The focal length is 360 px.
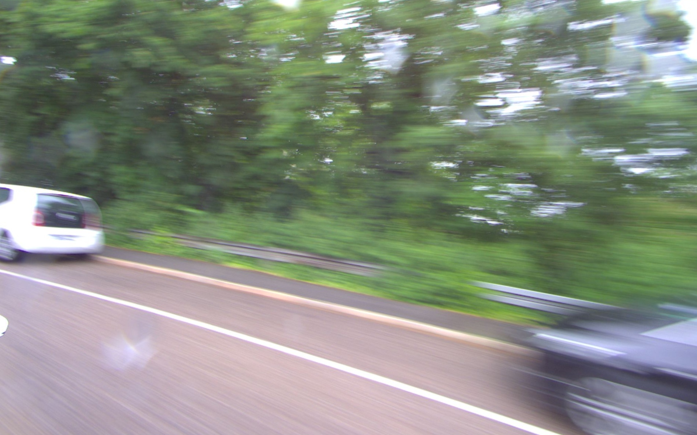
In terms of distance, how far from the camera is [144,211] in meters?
10.9

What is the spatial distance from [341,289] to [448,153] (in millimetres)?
3904

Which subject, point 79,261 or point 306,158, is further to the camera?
point 306,158

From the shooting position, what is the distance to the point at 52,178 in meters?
15.4

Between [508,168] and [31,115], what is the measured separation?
16.2 metres

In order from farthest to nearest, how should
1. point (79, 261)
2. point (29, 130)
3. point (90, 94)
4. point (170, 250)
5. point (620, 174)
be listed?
point (29, 130) > point (90, 94) > point (170, 250) > point (79, 261) > point (620, 174)

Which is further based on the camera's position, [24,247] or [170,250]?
[170,250]

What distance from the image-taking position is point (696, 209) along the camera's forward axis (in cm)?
663

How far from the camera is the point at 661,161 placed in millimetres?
7175

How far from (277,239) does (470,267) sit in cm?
465

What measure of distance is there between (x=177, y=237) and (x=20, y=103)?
9591 mm

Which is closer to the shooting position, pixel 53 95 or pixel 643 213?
pixel 643 213

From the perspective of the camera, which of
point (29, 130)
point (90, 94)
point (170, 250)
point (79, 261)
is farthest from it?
point (29, 130)

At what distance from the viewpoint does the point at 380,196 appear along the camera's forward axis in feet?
35.6

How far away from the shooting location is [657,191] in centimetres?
713

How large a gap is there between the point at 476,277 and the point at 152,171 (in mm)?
10360

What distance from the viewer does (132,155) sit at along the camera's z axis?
12575 mm

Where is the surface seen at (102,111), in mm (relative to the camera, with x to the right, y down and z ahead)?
(-7870, -3281, 11758)

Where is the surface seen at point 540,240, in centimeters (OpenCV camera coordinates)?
(439, 51, 829)

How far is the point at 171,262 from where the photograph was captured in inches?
340

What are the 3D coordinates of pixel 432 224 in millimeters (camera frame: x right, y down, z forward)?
(2475, 202, 10713)

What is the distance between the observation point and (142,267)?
25.8 ft

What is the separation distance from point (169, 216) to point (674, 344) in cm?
1180
